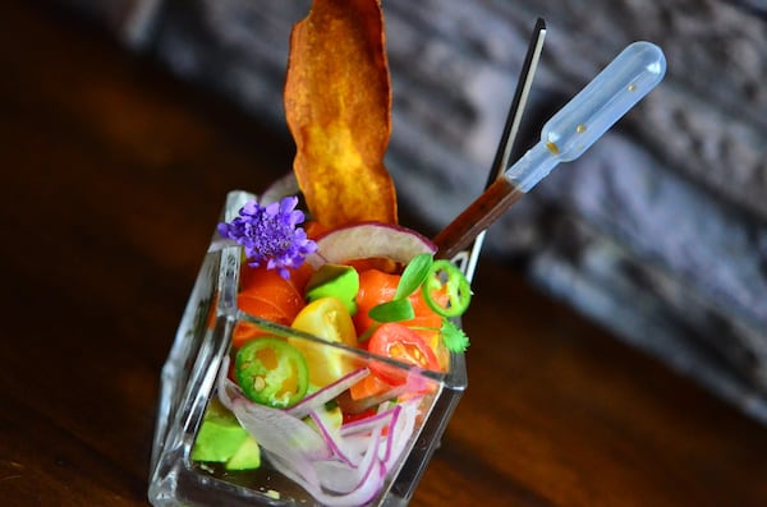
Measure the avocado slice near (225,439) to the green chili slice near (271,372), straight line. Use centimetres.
2.5 centimetres

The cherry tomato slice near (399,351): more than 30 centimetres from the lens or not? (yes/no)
yes

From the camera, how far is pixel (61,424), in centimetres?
41.5 centimetres

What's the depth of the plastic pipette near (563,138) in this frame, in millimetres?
387 millimetres

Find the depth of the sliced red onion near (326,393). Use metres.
0.380 metres

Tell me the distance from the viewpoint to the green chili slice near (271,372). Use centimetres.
37.5 centimetres

